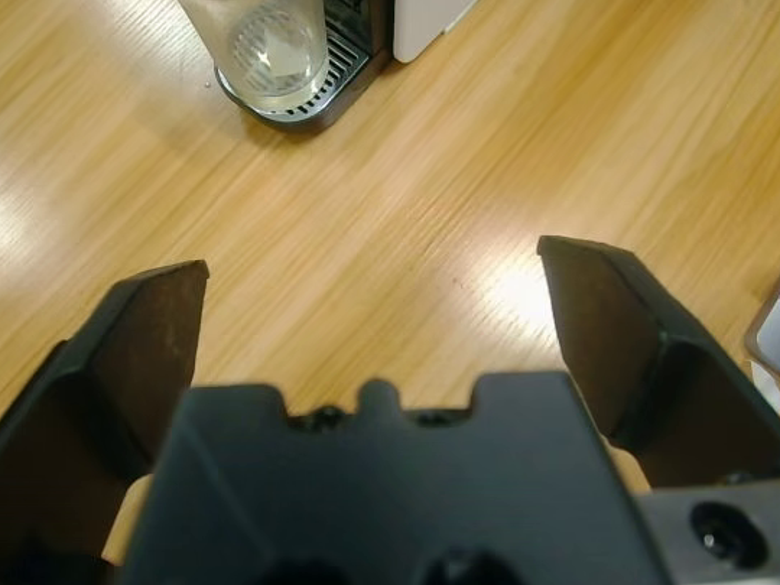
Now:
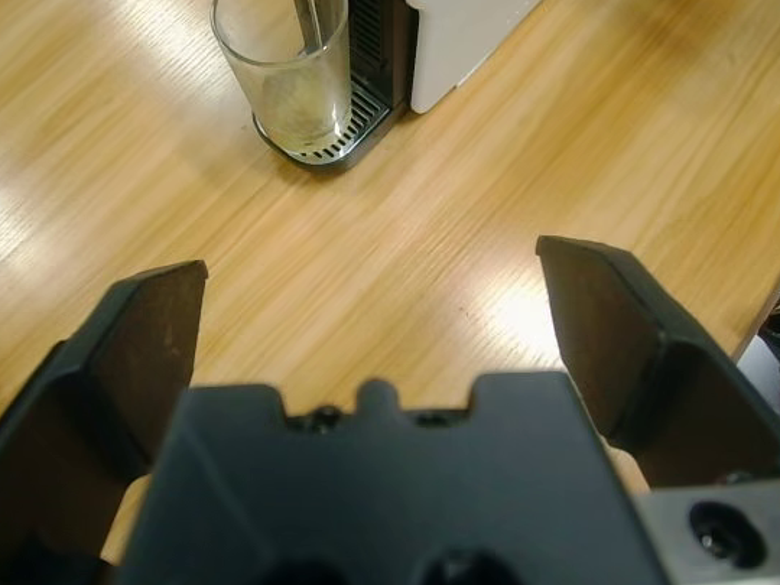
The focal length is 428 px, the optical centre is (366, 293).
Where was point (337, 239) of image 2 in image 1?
[316, 206]
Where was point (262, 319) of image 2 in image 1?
[235, 298]
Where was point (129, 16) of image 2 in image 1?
out of view
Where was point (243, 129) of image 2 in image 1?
[207, 87]
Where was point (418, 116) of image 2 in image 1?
[402, 66]
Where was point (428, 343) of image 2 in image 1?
[419, 318]
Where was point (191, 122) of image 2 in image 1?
[150, 81]
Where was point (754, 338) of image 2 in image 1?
[777, 302]
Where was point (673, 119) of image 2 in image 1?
[686, 63]
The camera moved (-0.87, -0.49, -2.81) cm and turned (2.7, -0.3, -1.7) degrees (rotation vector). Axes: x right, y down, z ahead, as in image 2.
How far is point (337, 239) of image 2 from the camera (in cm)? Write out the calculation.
In image 1: (316, 206)
Lens distortion: small
Corrected for the turn = (316, 206) rotated by (-2.7, 0.3, 1.7) degrees = (321, 225)
Parallax in x = 321 - 337 = -16 px
Pixels from centre = 321 - 366 = -45 px
Depth = (focal length * move right - pixels from centre * move ahead) / parallax = (428 * (-0.87) - (-45) * (-2.81)) / (-16) = (-372.36 - 126.45) / (-16) = -498.81 / (-16) = 31.2 cm
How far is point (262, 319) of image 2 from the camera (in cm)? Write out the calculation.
In image 1: (235, 298)
Lens distortion: small
Corrected for the turn = (235, 298) rotated by (-2.7, 0.3, 1.7) degrees = (237, 314)
Parallax in x = 237 - 262 = -25 px
Pixels from centre = 237 - 366 = -129 px
Depth = (focal length * move right - pixels from centre * move ahead) / parallax = (428 * (-0.87) - (-129) * (-2.81)) / (-25) = (-372.36 - 362.49) / (-25) = -734.85 / (-25) = 29.4 cm
